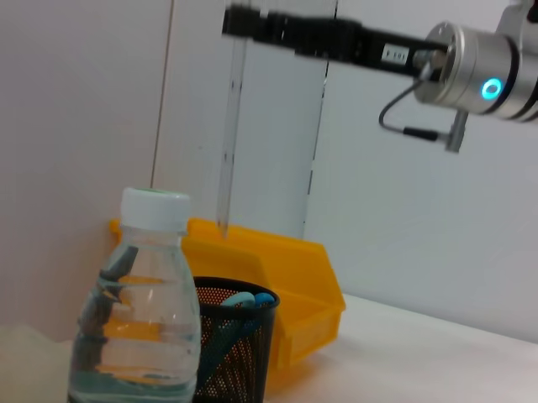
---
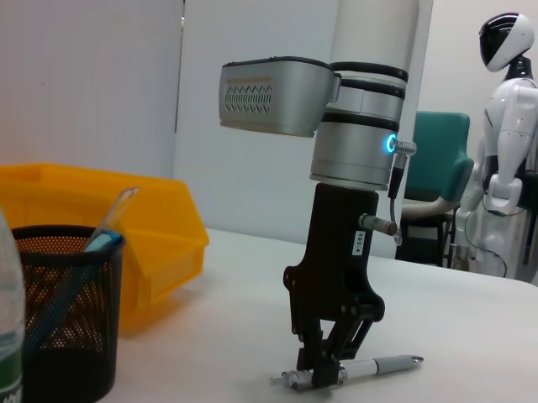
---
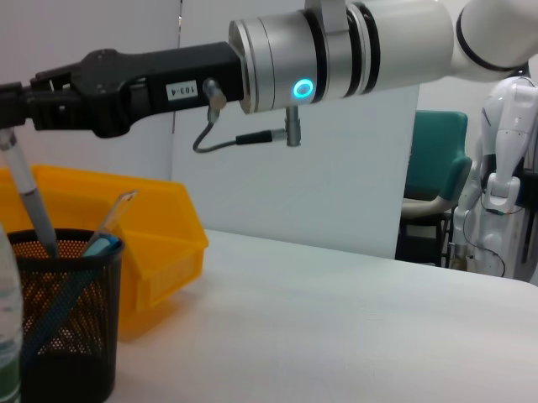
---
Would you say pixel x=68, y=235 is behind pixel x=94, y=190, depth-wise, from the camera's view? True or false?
False.
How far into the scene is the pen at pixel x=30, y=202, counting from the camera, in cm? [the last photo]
Approx. 35.2 centimetres.
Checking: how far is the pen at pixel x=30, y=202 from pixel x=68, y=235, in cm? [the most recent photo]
Approx. 3.9 centimetres.
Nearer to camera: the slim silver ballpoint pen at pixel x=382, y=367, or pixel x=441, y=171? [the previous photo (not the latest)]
The slim silver ballpoint pen at pixel x=382, y=367.
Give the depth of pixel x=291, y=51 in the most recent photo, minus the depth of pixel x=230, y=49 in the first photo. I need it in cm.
-31.5 centimetres.
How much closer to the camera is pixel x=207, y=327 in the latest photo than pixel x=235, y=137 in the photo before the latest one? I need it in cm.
38.9 centimetres.
